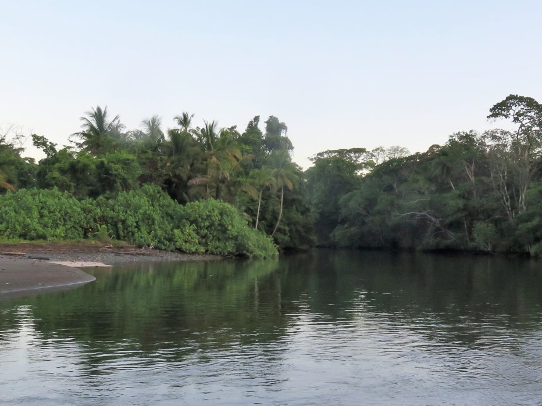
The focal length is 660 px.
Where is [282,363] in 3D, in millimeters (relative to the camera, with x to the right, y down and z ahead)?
(210, 2869, 11574)

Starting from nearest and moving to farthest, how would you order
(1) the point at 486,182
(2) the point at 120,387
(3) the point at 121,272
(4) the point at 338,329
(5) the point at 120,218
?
(2) the point at 120,387, (4) the point at 338,329, (3) the point at 121,272, (5) the point at 120,218, (1) the point at 486,182

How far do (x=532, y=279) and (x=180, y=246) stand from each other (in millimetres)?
26644

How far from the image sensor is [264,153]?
77284 mm

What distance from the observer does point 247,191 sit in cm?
5762

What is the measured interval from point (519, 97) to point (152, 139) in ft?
121

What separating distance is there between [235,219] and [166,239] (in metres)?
5.63

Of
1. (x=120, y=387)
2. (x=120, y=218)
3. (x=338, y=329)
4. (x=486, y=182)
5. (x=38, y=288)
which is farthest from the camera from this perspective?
(x=486, y=182)

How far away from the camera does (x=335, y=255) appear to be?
64.1m

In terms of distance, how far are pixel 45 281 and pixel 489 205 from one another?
48.7 metres

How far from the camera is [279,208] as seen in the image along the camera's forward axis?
64840 millimetres

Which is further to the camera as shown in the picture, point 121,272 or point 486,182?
point 486,182

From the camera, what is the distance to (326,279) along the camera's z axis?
32944 millimetres

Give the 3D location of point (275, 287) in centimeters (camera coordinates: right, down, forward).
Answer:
(21, 357, 2755)

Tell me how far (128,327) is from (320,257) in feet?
151

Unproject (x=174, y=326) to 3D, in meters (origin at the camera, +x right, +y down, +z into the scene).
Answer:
(-2.32, 2.99, 15.91)

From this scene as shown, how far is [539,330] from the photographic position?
15.3 meters

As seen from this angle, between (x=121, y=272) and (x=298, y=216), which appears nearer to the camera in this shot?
(x=121, y=272)

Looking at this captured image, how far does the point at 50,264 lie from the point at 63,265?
1.79 metres

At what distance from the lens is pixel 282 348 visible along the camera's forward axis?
1313 cm

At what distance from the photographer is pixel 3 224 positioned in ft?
138

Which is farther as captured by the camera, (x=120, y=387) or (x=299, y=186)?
(x=299, y=186)

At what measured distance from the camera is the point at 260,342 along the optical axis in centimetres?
1386
